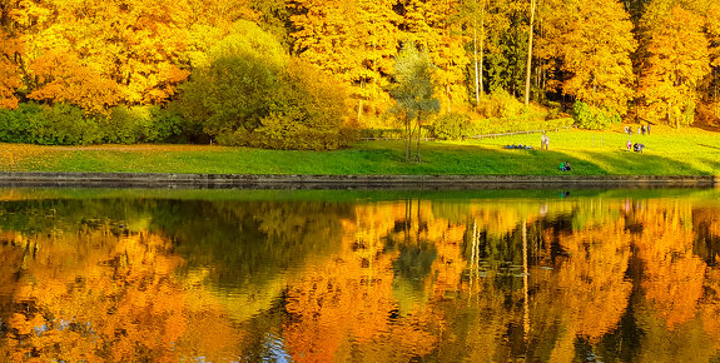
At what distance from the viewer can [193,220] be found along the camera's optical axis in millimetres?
33121

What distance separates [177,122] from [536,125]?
90.8 feet

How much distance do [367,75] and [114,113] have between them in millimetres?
17906

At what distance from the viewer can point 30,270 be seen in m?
23.0

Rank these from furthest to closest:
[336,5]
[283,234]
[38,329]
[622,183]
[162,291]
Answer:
1. [336,5]
2. [622,183]
3. [283,234]
4. [162,291]
5. [38,329]

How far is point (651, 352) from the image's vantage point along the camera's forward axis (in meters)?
15.9

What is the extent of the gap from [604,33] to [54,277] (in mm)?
56484

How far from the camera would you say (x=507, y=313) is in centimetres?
1876

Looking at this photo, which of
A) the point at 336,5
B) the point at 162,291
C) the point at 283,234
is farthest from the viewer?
the point at 336,5

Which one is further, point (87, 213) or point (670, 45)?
point (670, 45)

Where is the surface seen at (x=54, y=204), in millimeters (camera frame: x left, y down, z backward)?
(13030, 958, -37638)

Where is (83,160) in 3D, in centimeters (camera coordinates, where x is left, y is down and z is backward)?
(1549, -120, -4922)

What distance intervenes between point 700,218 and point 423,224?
12.3 meters

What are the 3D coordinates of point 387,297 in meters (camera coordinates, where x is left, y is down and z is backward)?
(-0.66, 2.70, -20.33)

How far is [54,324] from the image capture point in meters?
17.5

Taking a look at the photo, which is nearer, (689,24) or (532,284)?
(532,284)

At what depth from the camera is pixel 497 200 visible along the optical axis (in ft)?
139

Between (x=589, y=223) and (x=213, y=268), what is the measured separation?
1666cm

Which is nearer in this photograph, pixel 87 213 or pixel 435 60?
pixel 87 213

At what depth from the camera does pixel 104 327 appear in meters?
17.4

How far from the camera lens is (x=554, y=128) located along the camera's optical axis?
2630 inches

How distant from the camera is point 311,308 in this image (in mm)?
19260

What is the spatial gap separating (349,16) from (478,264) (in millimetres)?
39896
